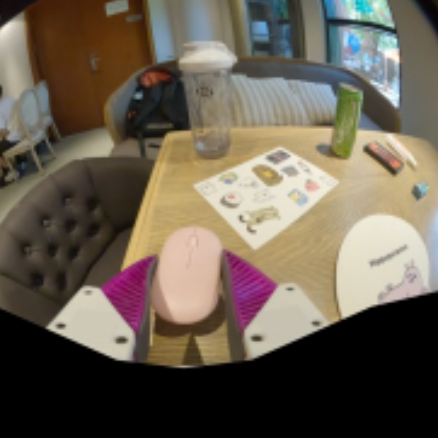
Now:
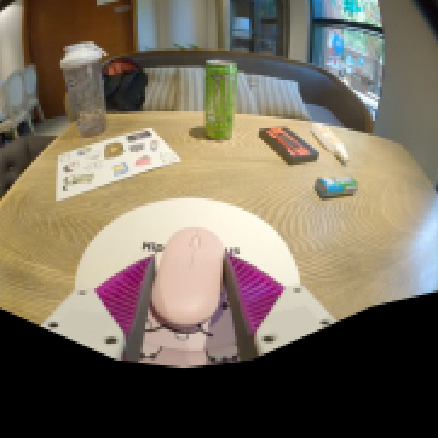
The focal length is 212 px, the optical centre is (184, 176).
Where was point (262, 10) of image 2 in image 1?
[277, 13]
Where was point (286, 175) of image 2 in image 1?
[397, 185]
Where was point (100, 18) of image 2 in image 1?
[112, 29]
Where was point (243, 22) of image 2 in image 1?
[260, 26]
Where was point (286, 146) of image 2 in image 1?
[387, 159]
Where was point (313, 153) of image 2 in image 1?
[400, 163]
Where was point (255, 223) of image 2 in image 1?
[404, 225]
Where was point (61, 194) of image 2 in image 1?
[253, 239]
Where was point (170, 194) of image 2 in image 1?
[356, 216]
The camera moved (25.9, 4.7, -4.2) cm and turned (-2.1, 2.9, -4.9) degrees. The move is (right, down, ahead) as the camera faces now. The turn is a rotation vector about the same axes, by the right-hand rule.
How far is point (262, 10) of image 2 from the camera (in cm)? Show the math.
Same point in image 1: (277, 13)
Lens distortion: too large to triangulate
Depth: about 182.7 cm
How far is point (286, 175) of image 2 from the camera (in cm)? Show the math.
Same point in image 1: (397, 185)
Lens distortion: too large to triangulate
Depth: about 31.6 cm
